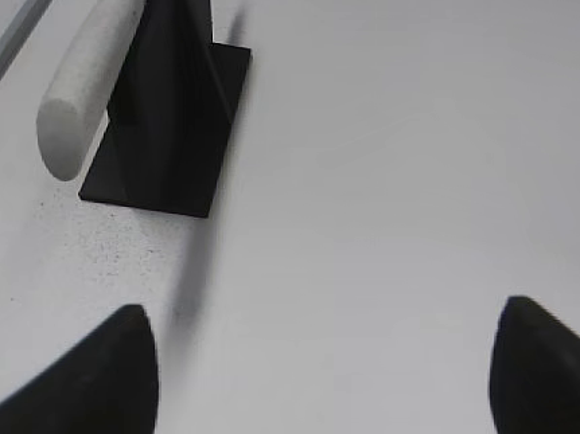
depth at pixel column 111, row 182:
41.5 centimetres.
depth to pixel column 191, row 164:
42.7 centimetres.
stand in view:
True.
